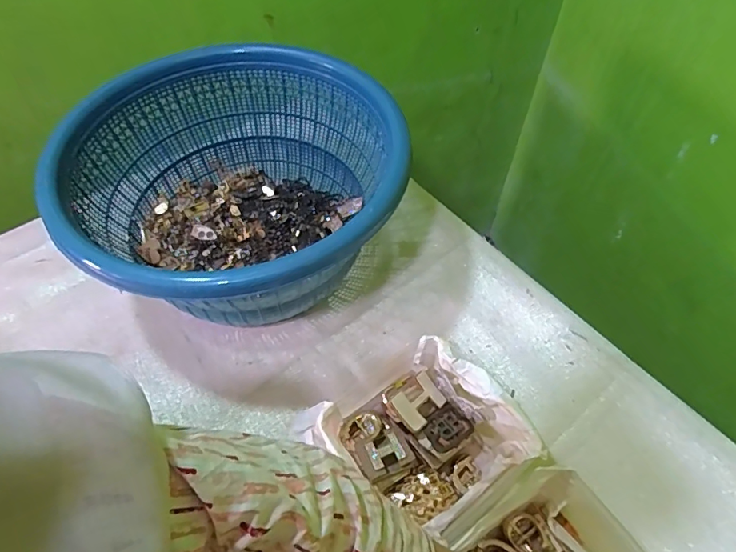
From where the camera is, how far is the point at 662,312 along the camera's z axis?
1.025 metres

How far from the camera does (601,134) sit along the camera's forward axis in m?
1.086

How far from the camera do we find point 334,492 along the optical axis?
0.300 m

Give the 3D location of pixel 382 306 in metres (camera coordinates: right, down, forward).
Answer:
(0.019, 0.040, 0.636)

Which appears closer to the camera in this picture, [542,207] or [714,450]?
[714,450]

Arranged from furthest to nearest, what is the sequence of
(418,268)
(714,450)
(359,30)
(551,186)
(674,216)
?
(551,186)
(359,30)
(674,216)
(418,268)
(714,450)

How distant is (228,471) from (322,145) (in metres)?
0.537

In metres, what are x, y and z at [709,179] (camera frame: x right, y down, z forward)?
(0.597, -0.169, 0.850)

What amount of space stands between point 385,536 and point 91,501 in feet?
0.608

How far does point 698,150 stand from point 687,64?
0.515 feet

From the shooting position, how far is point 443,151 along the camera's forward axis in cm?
138.2

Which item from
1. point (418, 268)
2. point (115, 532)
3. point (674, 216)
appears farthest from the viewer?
point (674, 216)

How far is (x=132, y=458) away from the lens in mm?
220

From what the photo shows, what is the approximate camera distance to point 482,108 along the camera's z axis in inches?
50.50

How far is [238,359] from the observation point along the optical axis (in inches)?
23.23

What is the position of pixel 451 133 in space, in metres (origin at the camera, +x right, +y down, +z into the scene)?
(0.230, -0.392, 1.335)

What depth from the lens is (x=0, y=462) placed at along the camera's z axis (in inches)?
6.80

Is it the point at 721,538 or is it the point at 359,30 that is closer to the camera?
the point at 721,538

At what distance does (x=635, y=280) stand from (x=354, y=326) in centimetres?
76.8

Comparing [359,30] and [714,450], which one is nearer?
[714,450]

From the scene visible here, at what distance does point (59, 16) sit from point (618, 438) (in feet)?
3.805

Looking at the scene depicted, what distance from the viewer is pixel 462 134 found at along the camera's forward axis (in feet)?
4.408

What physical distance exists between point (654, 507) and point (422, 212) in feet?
1.509
